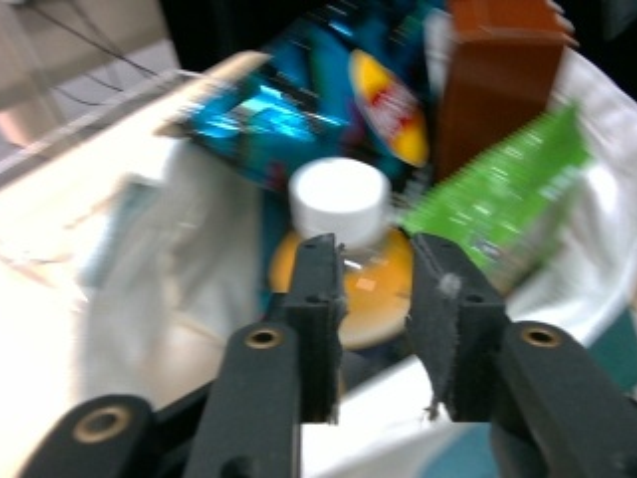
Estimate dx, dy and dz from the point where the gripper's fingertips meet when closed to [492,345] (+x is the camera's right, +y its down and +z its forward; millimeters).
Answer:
(14, 12, -39)

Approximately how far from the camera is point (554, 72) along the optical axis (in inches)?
7.68

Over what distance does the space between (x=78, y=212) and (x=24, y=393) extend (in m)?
0.196

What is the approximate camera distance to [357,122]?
0.184 meters

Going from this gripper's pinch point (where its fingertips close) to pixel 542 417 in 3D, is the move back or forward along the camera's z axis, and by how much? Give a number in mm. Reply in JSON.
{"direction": "back", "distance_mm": 58}

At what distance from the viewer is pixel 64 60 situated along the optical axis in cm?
147.2

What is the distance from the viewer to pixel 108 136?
0.544 m

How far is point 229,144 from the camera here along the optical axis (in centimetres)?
16.8

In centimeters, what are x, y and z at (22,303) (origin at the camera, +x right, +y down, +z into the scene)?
(-23.4, 5.1, 35.1)

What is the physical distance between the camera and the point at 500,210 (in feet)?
0.595

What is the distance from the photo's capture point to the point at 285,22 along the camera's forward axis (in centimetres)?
133.0

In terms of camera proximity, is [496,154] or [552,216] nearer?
[496,154]

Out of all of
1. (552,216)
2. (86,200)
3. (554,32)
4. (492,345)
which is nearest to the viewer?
(492,345)

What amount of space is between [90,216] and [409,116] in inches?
13.50

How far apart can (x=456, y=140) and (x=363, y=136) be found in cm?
6.7

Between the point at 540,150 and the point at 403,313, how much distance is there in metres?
0.104

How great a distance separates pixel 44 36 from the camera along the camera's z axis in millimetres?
1401

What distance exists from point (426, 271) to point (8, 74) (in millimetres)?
1686

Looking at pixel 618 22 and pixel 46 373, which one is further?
pixel 46 373

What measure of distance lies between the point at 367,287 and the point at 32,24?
164.8cm

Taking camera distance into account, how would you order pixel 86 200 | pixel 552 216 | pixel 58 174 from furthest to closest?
pixel 58 174 > pixel 86 200 > pixel 552 216

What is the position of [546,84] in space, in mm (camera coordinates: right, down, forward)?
(108, -73, 199)

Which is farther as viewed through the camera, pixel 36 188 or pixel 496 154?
pixel 36 188

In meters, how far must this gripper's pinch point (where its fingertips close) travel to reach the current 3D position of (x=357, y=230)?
0.038

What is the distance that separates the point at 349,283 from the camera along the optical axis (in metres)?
0.162

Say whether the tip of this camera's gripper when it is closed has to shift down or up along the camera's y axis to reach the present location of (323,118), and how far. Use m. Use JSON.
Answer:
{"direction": "up", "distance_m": 0.055}

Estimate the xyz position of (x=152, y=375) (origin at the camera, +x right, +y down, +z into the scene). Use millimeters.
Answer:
(-75, 62, 198)
